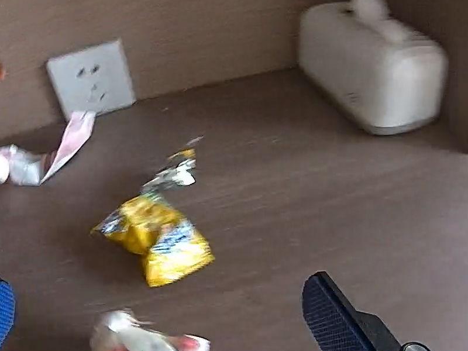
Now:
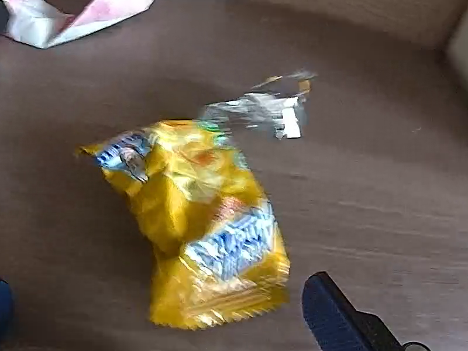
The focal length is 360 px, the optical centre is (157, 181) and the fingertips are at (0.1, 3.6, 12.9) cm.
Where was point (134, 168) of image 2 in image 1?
[119, 227]
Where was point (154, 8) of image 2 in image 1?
[95, 131]
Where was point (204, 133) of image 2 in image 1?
[146, 199]
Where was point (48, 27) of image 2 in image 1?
[37, 169]
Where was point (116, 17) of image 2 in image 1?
[75, 148]
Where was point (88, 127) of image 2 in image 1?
[88, 220]
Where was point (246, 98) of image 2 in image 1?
[160, 174]
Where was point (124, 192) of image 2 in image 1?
[119, 240]
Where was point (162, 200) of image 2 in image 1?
[136, 236]
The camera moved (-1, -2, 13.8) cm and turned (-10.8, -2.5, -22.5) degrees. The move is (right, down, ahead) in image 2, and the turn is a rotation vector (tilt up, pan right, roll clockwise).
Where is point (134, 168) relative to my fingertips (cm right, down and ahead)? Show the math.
In image 1: (119, 227)
Lens distortion: small
Without the rotation = (119, 227) rotated by (10.8, 2.5, 22.5) degrees = (133, 146)
Disparity in y = 146 - 168 = -22 px
Pixels from centre = 146 - 181 = -35 px
Depth = (focal length * move down - pixels from centre * move ahead) / disparity = (360 * (-2) - (-35) * 13.8) / (-22) = (-720 - (-483)) / (-22) = -237 / (-22) = 10.8 cm
Right of the camera = (x - centre x) * depth / focal length = (134 - 157) * 10.8 / 360 = -0.7 cm
Down from the camera = (y - centre y) * depth / focal length = (168 - 181) * 10.8 / 360 = -0.4 cm
From the fingertips = (right, down, depth) - fingertips = (-0.7, -0.4, 10.8) - (0.1, 3.6, 12.9) = (-0.8, -4.0, -2.1) cm
Would the fingertips close on that exact spot? no
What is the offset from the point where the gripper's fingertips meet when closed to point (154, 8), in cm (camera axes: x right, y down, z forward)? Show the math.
In image 1: (95, 131)
Lens distortion: too large to triangulate
Depth ≈ 24.8 cm
Right of the camera ≈ -0.3 cm
Down from the camera ≈ -13.0 cm
From the fingertips = (right, down, depth) - fingertips = (-0.3, -13.0, 24.8) - (0.1, 3.6, 12.9) = (-0.4, -16.6, 11.9) cm
Would the fingertips close on that exact spot? no
